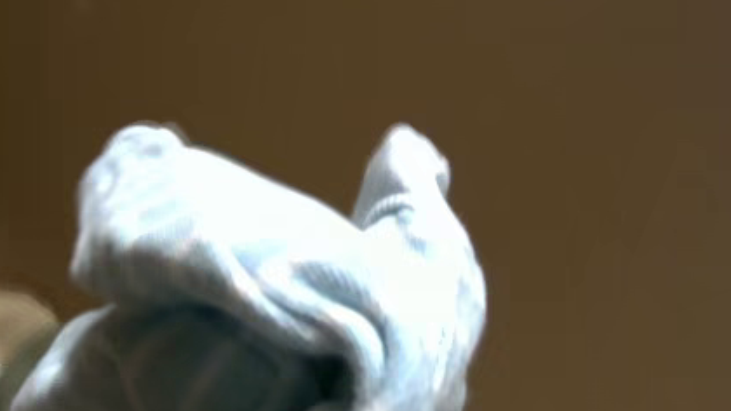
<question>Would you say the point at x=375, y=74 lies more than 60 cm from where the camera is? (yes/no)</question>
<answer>no</answer>
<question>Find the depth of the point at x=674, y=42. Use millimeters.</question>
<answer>286 mm</answer>
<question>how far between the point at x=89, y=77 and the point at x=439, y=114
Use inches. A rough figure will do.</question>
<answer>9 in</answer>
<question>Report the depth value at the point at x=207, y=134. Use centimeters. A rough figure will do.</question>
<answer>37 cm</answer>
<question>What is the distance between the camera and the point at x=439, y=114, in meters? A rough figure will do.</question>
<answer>0.33 m</answer>
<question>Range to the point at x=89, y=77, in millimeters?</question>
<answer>373 mm</answer>
